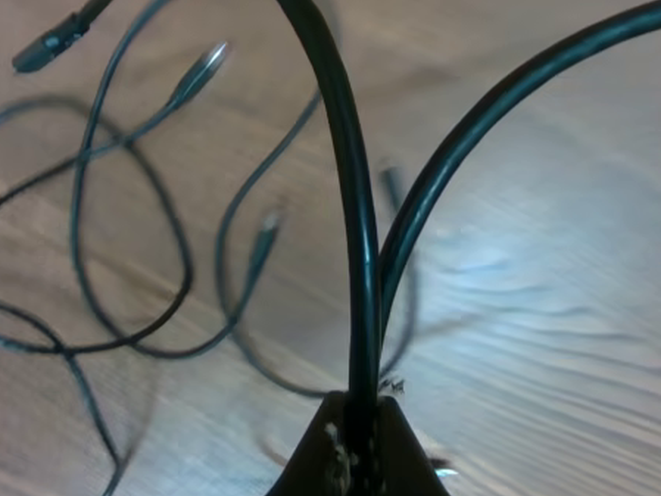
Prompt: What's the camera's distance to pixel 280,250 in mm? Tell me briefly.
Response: Around 309 millimetres.

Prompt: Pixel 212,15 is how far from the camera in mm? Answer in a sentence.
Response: The camera is 306 millimetres from pixel 212,15.

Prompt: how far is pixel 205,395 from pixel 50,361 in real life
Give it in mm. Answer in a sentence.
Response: I get 103 millimetres.

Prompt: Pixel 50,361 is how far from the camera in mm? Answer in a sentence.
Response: Its depth is about 323 millimetres.

